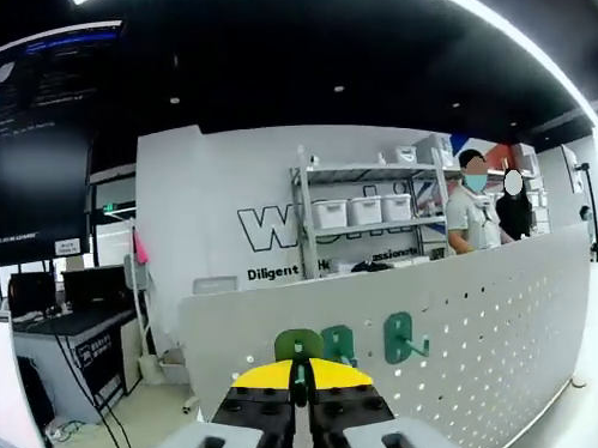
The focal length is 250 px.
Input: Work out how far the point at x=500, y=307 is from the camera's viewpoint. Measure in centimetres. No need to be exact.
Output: 19 centimeters
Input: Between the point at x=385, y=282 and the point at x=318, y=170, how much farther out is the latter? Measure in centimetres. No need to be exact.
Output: 205 centimeters
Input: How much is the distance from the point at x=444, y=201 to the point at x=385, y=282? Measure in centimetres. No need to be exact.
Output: 260 centimeters
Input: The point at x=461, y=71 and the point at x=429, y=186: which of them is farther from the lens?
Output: the point at x=429, y=186
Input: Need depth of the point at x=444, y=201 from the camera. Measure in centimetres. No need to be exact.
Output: 233 centimeters
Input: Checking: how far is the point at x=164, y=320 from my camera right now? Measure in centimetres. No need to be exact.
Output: 218 centimeters
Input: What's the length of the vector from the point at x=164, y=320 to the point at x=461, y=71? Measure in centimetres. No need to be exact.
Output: 408 centimeters
